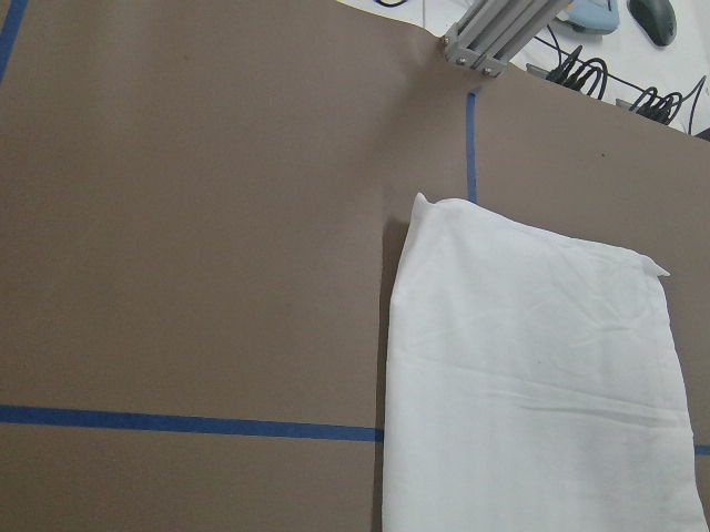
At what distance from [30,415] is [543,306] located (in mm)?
416

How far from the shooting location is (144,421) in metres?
0.33

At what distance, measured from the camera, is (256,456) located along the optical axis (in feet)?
1.15

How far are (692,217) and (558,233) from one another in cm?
22.9

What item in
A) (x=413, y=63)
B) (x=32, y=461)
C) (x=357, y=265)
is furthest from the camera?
(x=413, y=63)

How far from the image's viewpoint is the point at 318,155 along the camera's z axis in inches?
17.35

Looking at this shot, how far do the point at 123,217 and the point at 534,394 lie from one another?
1.192 feet

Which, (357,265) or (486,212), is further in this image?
(486,212)

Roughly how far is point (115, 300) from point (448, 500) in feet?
0.92

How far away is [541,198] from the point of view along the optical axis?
53.8 centimetres

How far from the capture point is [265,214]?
40.4 cm

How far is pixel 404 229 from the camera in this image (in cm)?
45.6

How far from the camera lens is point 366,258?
431mm

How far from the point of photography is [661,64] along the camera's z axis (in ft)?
2.95

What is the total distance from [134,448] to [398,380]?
19.2 cm

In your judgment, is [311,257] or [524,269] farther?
[524,269]

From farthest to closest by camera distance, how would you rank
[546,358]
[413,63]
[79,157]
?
[413,63], [546,358], [79,157]

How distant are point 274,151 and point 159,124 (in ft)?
0.29

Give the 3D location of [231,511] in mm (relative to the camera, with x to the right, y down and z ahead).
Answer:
(-80, 157, 333)

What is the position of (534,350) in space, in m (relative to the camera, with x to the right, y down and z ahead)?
(0.162, 0.074, 0.469)

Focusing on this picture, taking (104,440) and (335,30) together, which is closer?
(104,440)

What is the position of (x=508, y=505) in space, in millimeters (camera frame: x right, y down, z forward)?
(122, 189, 411)

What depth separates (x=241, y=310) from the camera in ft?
1.23
